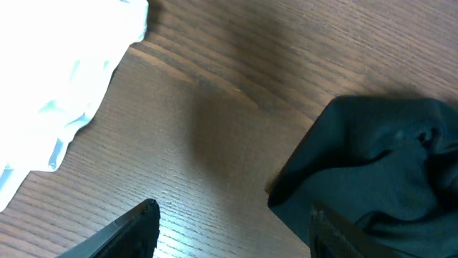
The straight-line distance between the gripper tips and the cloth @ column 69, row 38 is 0.18 m.
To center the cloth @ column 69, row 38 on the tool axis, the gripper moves 0.12 m left and 0.06 m up.
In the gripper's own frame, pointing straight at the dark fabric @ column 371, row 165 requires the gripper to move down.
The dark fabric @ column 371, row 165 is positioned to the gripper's right.
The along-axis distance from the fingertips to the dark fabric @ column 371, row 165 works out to 0.11 m.
